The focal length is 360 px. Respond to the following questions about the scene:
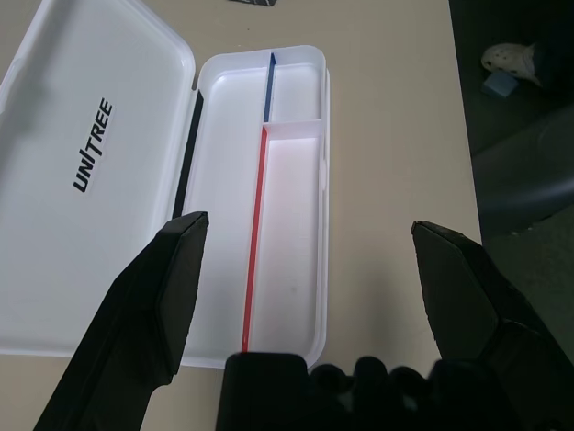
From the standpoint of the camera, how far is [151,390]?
8.5 centimetres

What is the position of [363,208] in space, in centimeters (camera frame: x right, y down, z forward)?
(4.2, -0.4, 19.8)

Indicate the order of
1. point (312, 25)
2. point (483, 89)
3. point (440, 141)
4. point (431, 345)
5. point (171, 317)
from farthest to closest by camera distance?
point (483, 89) → point (312, 25) → point (440, 141) → point (431, 345) → point (171, 317)

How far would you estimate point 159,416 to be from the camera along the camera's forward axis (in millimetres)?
172

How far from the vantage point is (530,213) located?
0.359 m

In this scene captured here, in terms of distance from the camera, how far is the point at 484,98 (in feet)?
3.519

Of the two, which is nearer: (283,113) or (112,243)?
(112,243)

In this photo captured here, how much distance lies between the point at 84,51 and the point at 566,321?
3.246ft

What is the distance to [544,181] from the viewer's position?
335 millimetres

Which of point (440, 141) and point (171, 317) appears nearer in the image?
point (171, 317)

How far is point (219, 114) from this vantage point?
9.44 inches

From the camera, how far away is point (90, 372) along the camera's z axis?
0.210 feet

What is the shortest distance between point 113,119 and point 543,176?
36.1 cm

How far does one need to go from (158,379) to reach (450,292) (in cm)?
7.7

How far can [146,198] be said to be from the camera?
0.660ft

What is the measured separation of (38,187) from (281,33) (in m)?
0.196

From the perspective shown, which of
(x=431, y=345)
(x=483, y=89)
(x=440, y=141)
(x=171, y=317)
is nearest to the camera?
(x=171, y=317)

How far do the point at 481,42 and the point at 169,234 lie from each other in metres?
1.360

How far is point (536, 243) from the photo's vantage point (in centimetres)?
86.4

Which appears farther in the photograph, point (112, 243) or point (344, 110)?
point (344, 110)

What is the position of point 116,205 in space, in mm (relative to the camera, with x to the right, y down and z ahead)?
(-88, -5, 185)

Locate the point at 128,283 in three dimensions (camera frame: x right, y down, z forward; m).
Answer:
(-0.036, 0.016, 0.082)

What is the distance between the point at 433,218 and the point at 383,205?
0.027 m
